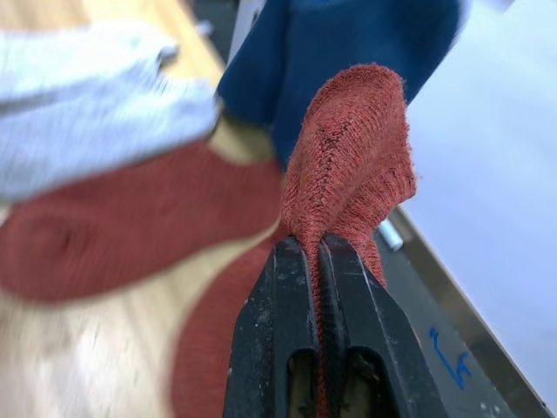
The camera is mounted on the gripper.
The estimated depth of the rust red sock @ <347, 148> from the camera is 96 mm.
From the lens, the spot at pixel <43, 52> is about 281 mm away.
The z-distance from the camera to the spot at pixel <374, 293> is 69 mm.
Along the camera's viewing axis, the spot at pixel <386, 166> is 115 mm out.
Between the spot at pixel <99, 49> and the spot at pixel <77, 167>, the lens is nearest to the spot at pixel <77, 167>.
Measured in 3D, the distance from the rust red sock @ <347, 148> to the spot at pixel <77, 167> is 217 mm.
